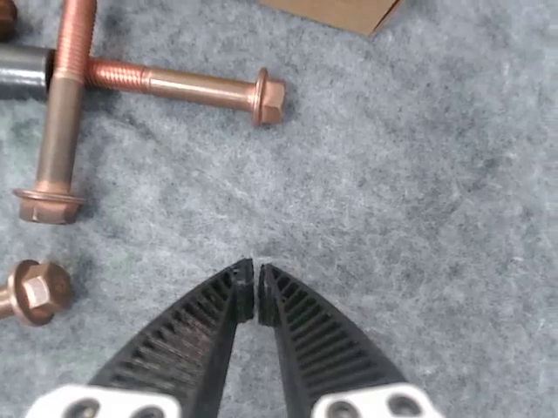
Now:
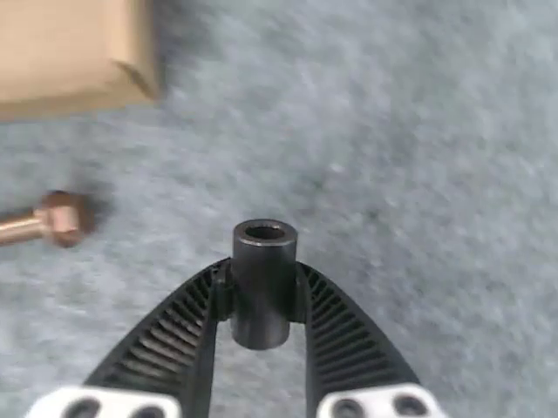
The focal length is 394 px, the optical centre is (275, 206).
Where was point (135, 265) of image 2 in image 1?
[295, 174]
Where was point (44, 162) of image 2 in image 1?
[249, 48]
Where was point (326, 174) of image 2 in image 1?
[499, 158]
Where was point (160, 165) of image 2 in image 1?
[352, 92]
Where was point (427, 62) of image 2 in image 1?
out of view
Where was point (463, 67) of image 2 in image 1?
out of view
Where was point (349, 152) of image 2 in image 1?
[523, 148]
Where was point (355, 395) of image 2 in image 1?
on the gripper
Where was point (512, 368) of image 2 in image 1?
out of view
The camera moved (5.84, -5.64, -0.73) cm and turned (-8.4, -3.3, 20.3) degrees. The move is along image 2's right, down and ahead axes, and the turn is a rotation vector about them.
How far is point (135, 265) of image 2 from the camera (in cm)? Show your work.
Match in image 1: (295, 174)
Lens distortion: small
With the camera's turn undone = (295, 174) rotated by (8.4, 3.3, -20.3) degrees = (295, 106)
Parallax in x = 295 - 135 = 160 px
Pixels from centre = 295 - 275 = 20 px
Depth = (focal length * move right - pixels from centre * move ahead) / parallax = (394 * 5.84 - 20 * (-0.73)) / 160 = (2300.96 - (-14.6)) / 160 = 2315.56 / 160 = 14.5 cm
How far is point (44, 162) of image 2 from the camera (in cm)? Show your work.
Match in image 1: (249, 48)
Lens distortion: small
With the camera's turn undone = (249, 48) rotated by (8.4, 3.3, -20.3) degrees = (203, -5)
Parallax in y = -5 - 162 = -167 px
Pixels from centre = -5 - 206 = -211 px
Depth = (focal length * move down - pixels from centre * move ahead) / parallax = (394 * (-5.64) - (-211) * (-0.73)) / (-167) = (-2222.16 - 154.03) / (-167) = -2376.19 / (-167) = 14.2 cm
